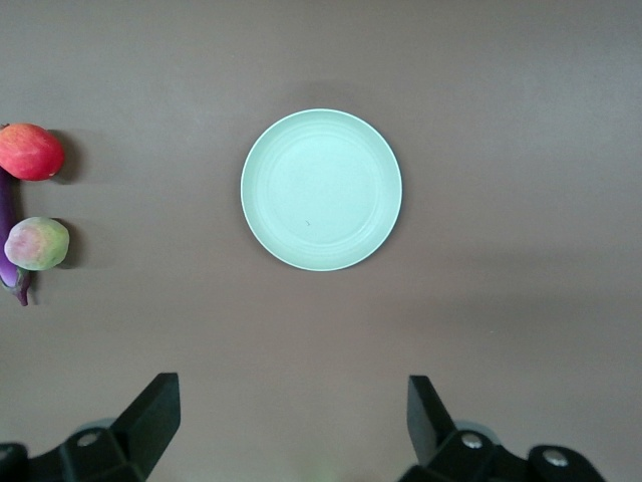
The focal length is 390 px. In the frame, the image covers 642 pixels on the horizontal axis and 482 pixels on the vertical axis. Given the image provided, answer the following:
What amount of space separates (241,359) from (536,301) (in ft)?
1.525

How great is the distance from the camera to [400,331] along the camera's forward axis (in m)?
0.600

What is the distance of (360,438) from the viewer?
0.635 metres

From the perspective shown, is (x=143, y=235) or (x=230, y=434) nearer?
(x=143, y=235)

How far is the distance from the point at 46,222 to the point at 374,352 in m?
0.531

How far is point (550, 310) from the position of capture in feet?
1.900

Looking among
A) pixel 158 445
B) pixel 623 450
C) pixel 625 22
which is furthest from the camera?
pixel 623 450

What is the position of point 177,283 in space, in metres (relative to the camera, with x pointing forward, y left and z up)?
(0.609, 0.231, -0.065)

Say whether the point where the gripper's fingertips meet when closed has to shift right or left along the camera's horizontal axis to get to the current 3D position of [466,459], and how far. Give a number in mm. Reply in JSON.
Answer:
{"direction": "right", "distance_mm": 47}

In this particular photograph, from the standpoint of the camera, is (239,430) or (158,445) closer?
(158,445)

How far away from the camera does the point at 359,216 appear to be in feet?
1.857

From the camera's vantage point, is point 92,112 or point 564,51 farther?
point 92,112

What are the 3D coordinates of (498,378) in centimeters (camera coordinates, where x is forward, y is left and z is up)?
(60.3, -27.3, -21.2)

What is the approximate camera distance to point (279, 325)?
2.003 ft

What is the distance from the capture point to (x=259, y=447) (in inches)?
25.58

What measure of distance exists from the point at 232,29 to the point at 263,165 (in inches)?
7.55

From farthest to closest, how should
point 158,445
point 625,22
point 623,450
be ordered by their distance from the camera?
point 623,450 > point 625,22 > point 158,445

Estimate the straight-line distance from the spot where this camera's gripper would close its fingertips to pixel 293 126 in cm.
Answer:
43.6

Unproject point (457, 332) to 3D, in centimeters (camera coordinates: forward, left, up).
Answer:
(59.4, -20.6, -13.9)

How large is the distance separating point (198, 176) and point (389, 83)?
30.7 cm

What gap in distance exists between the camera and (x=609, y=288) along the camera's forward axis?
22.37 inches

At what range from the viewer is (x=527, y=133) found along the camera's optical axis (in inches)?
21.21

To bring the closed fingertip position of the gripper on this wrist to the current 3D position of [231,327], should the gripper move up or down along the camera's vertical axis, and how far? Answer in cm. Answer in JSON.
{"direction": "down", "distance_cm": 7.6}

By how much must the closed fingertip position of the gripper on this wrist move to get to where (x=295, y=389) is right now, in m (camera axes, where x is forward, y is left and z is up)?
(0.463, 0.035, -0.177)

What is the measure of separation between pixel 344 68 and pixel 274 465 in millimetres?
640

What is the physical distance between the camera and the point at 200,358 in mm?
629

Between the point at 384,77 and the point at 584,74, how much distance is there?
26.9cm
